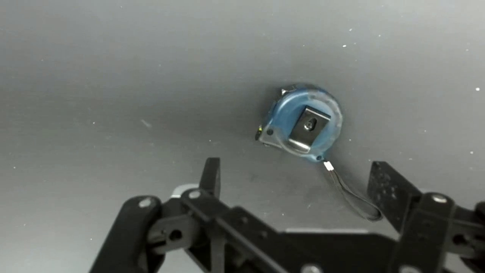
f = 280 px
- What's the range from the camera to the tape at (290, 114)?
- About 22.4 centimeters.
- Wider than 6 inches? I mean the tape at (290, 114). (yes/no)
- No
